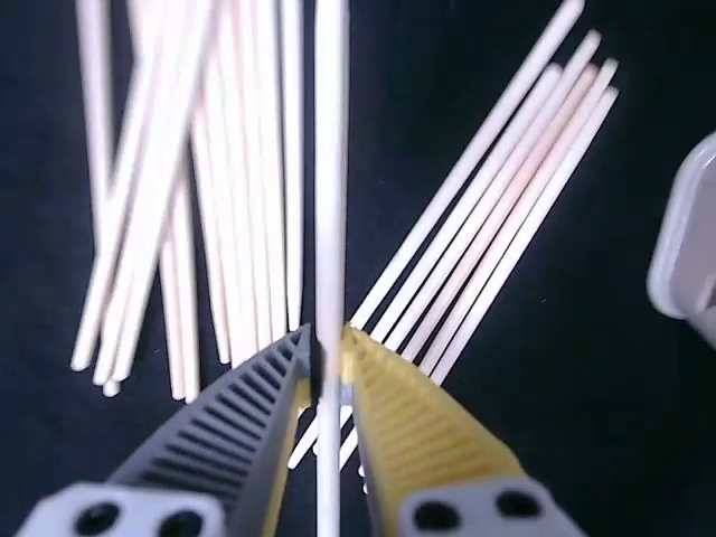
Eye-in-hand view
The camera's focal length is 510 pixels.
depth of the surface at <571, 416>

22.6 centimeters

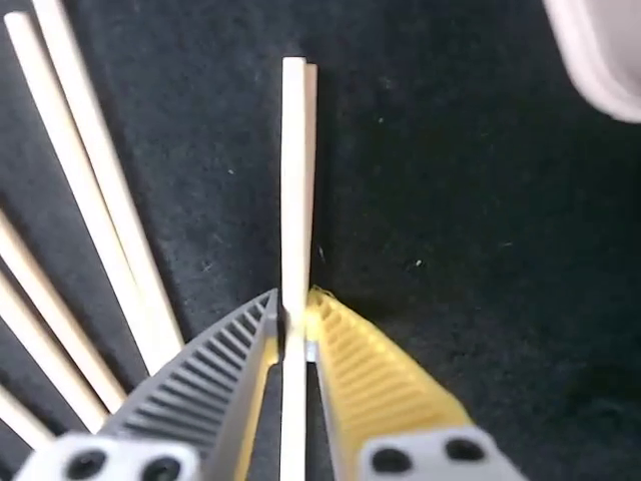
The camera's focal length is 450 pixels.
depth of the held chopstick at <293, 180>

11.5 centimeters

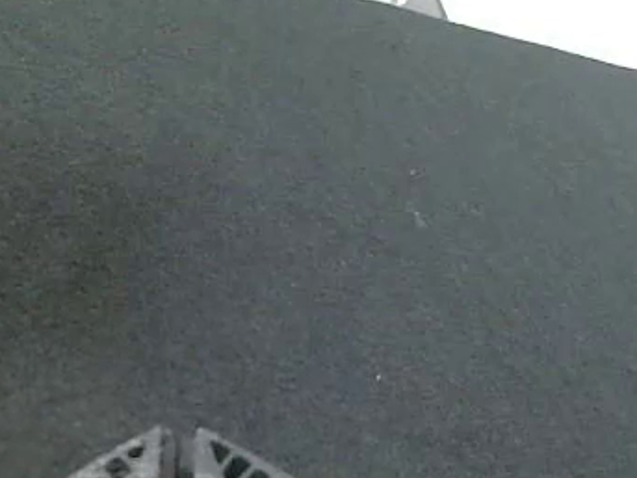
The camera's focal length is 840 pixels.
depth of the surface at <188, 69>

36.0 centimeters

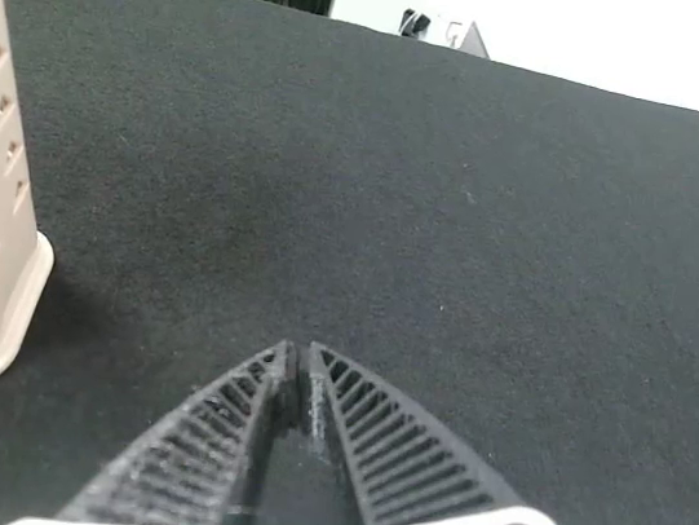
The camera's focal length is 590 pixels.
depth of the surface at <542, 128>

39.9 centimeters

